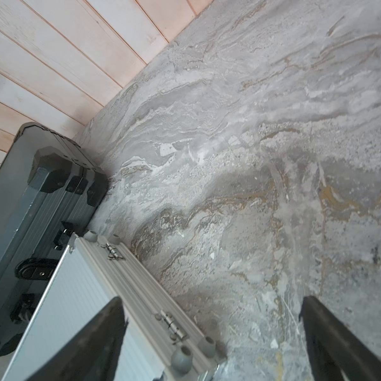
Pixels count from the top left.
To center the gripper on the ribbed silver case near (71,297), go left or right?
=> left
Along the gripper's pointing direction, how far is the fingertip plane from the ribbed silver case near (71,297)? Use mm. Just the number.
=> 89
